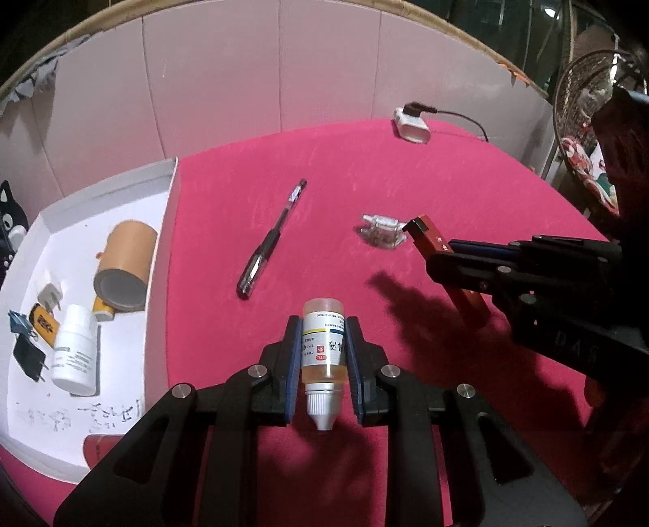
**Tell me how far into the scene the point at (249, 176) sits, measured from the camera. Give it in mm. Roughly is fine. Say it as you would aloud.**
Two hundred seventy-five millimetres

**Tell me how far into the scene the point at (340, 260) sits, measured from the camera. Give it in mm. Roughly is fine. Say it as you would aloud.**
One hundred ninety-five millimetres

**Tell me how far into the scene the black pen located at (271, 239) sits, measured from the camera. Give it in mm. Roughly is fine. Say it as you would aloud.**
One hundred ninety-five millimetres

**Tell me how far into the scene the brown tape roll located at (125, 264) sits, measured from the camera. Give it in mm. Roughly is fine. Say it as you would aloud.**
One hundred twenty-four millimetres

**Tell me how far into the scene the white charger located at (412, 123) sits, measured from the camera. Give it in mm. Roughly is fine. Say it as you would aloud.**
Three hundred fifty-nine millimetres

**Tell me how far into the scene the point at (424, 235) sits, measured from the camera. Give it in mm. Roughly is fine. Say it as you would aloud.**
One hundred thirty-eight millimetres

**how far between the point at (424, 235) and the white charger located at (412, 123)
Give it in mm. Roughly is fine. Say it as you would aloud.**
Three hundred thirty-two millimetres

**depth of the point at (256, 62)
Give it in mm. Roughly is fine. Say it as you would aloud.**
Two hundred seventy millimetres

